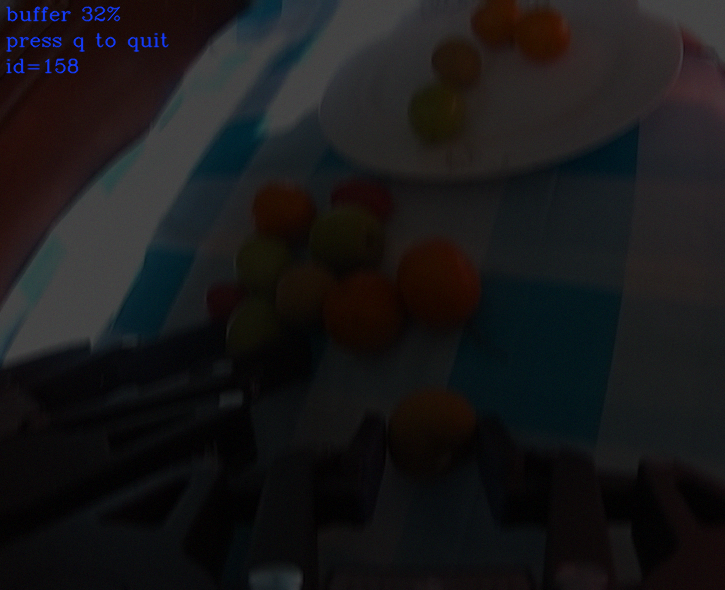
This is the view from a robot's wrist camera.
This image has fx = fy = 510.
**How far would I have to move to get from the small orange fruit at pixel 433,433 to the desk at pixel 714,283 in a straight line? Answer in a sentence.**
Between the small orange fruit at pixel 433,433 and the desk at pixel 714,283, the distance is 4.6 in.

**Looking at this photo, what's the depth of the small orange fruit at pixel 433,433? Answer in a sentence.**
In this image, the depth of the small orange fruit at pixel 433,433 is roughly 5.2 in.

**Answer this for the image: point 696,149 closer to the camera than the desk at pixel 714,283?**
no

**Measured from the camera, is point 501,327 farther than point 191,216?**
no

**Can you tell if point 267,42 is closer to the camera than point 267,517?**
no

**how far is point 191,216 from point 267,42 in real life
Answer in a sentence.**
The 3D distance between point 267,42 and point 191,216 comes to 8.5 in.

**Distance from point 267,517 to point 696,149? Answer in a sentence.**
The vector from point 696,149 to point 267,517 has a length of 8.6 in.

